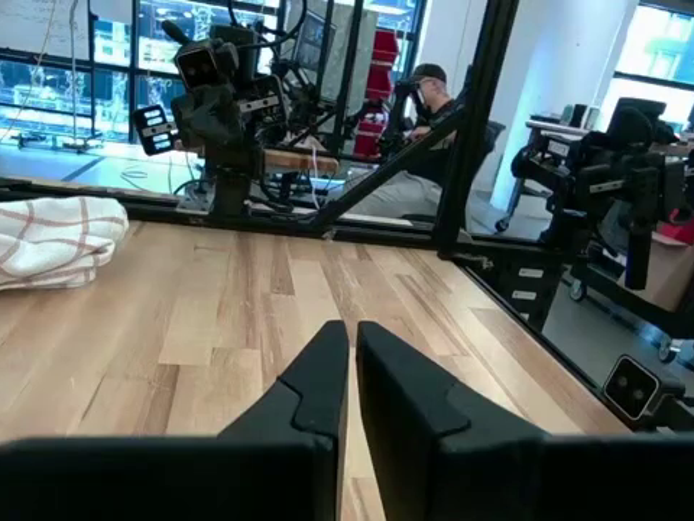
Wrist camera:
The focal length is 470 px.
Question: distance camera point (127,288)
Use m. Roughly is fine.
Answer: 0.49

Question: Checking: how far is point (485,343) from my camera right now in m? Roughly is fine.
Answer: 0.53

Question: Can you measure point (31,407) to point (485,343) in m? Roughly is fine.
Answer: 0.44

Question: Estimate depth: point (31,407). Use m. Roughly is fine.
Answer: 0.31

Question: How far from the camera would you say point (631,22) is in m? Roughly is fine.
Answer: 4.09

